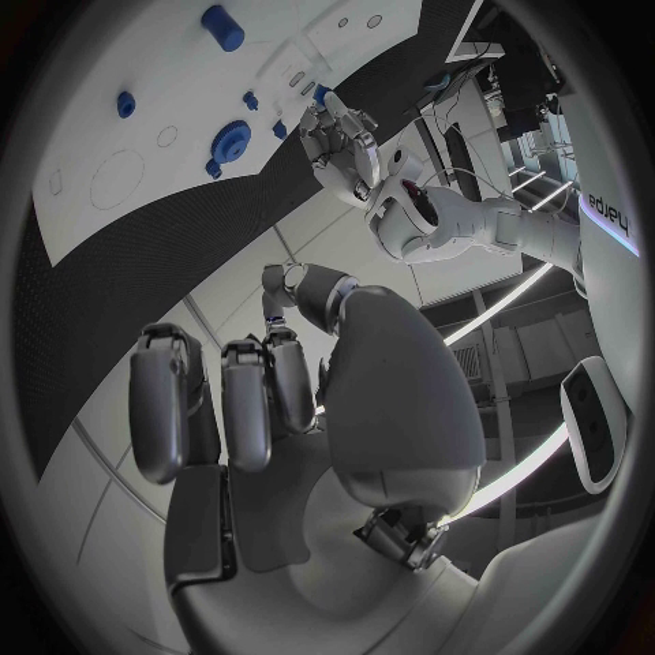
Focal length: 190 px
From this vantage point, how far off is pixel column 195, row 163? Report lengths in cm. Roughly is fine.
Close to 17 cm.
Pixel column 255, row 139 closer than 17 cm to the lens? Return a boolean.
false
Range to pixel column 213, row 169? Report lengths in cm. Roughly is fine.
Roughly 20 cm from the viewpoint.
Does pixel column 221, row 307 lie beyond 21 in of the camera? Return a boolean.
true
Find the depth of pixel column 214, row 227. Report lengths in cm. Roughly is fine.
It's roughly 42 cm from the lens.
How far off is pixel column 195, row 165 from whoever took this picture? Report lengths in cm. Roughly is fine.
Looks like 18 cm.
